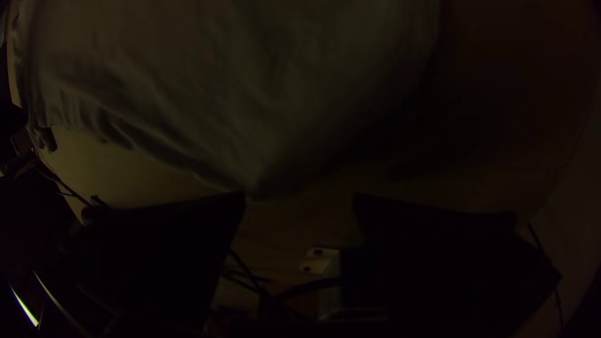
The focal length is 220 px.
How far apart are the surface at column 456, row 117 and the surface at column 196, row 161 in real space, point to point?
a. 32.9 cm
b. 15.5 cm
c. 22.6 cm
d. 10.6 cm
b
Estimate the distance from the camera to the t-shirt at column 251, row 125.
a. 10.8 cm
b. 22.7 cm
a
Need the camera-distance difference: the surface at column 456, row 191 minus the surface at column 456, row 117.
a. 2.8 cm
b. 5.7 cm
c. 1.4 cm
a
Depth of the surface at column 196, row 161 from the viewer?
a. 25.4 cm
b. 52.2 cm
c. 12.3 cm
c
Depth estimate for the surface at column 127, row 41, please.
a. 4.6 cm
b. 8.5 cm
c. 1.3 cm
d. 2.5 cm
b
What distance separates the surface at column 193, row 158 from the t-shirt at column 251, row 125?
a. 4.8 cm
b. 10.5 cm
a
